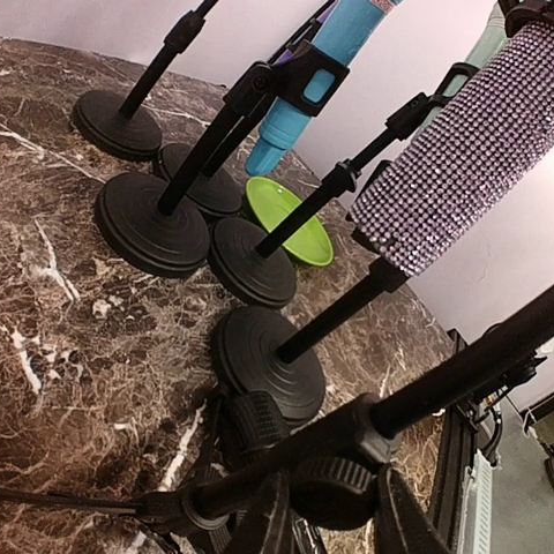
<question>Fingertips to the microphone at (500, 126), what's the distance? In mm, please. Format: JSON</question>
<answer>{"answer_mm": 117}</answer>
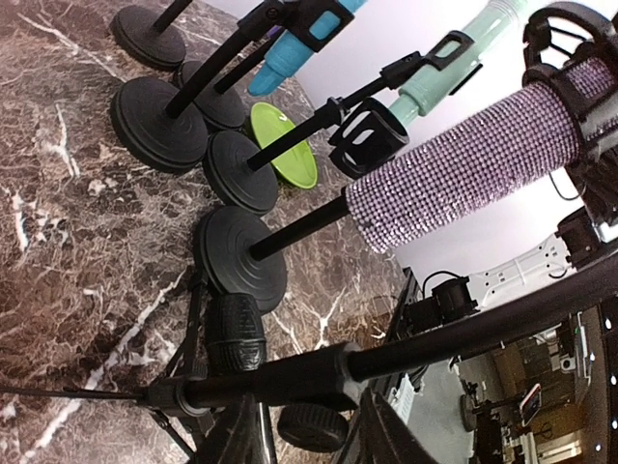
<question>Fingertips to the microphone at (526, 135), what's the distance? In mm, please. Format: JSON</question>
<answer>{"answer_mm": 126}</answer>
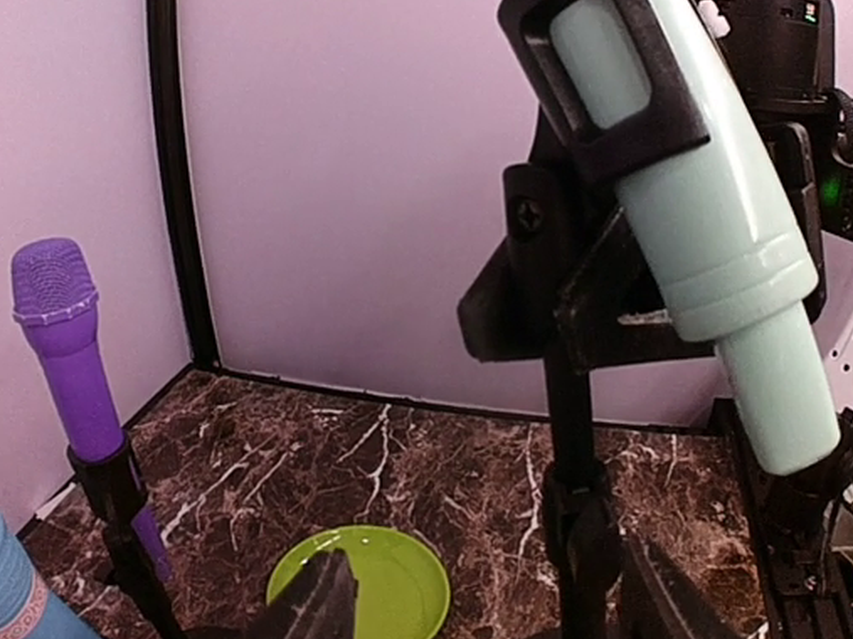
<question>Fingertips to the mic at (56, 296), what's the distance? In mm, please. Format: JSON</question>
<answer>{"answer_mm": 251}</answer>
